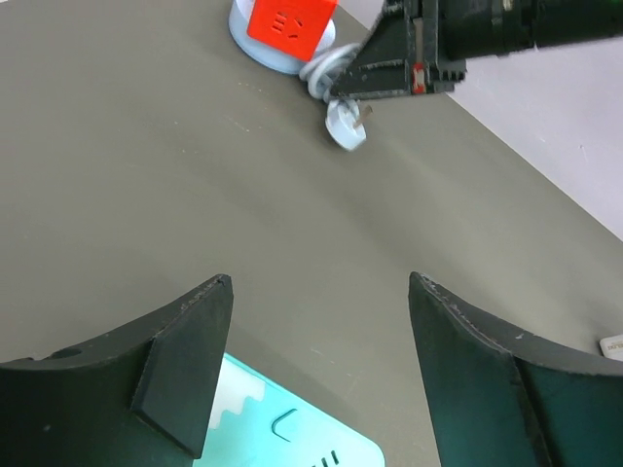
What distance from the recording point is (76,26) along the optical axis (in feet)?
0.941

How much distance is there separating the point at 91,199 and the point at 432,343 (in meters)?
0.218

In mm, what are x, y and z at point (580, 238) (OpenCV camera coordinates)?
(309, 5, 440)

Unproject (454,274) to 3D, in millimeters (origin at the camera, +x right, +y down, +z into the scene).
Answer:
(120, 36, 332)

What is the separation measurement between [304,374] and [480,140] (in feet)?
1.153

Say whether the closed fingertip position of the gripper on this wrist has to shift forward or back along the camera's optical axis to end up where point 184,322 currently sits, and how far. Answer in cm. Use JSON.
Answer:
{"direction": "back", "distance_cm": 5.0}

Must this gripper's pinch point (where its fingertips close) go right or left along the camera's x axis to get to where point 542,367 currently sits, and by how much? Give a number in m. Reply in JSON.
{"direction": "right", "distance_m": 0.036}

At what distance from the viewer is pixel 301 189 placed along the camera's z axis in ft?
1.001

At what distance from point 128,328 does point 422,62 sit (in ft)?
0.827

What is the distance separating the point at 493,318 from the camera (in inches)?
3.85

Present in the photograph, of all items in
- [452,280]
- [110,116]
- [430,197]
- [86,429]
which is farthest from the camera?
[430,197]

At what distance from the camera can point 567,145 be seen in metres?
0.479

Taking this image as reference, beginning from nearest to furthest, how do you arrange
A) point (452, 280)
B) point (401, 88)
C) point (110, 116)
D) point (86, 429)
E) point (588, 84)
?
point (86, 429), point (110, 116), point (401, 88), point (452, 280), point (588, 84)

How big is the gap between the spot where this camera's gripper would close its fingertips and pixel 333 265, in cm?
13.6

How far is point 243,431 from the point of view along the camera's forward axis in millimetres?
174

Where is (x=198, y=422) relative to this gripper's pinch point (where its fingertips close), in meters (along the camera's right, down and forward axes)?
(-0.036, 0.036, -0.038)

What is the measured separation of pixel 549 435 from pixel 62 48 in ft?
1.150

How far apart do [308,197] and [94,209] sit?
14.9 cm

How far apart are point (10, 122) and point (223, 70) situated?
0.162 metres

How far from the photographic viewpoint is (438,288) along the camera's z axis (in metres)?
0.126

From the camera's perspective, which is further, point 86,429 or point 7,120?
point 7,120

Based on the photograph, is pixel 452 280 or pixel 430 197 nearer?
pixel 452 280

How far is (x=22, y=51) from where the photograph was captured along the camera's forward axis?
0.260 m

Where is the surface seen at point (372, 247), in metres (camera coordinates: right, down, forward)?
(0.045, 0.011, 0.308)

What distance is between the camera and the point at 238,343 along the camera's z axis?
0.760ft

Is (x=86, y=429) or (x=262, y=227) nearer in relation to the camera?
(x=86, y=429)

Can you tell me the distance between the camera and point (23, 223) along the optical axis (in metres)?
0.213
